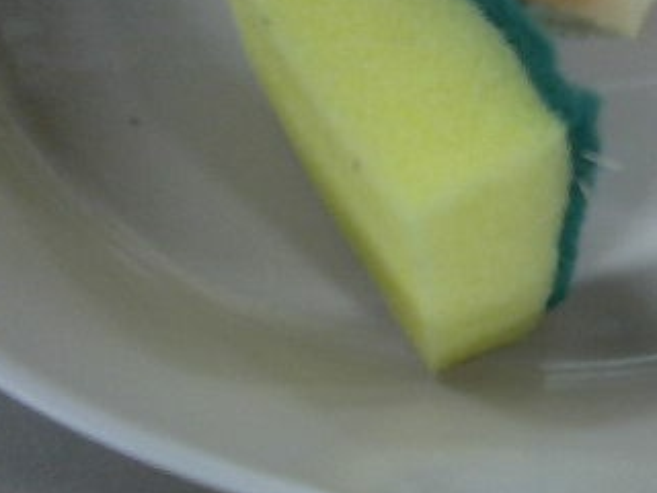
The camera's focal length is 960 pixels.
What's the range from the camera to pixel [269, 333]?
6.7 inches
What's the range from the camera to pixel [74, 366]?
5.9 inches
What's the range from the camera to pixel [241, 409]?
6.0 inches
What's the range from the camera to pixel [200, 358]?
6.5 inches
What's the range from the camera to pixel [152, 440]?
5.6 inches
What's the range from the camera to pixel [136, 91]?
6.9 inches
